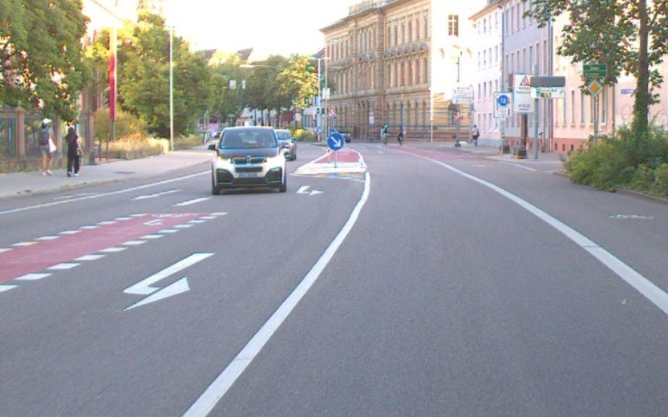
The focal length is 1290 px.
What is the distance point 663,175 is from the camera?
29.2 m

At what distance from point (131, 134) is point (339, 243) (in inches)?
2123

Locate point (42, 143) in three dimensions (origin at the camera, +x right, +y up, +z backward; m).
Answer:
(-9.24, 2.00, -42.89)

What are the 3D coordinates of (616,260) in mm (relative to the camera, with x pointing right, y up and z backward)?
(3346, -593, -15185)

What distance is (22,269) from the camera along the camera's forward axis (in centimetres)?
1504

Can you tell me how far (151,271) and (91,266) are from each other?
0.97 m

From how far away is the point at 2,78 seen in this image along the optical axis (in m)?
48.5

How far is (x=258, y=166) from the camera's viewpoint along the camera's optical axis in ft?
105

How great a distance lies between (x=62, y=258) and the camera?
16.2m

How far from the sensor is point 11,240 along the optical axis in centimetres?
1914

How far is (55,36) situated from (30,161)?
4.62 m

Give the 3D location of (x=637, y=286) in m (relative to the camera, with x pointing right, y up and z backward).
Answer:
(2.97, -0.74, -12.51)

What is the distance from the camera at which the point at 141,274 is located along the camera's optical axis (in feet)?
46.4

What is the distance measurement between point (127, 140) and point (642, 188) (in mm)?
42718

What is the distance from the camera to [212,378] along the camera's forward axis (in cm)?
823

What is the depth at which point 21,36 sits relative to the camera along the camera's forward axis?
41167mm
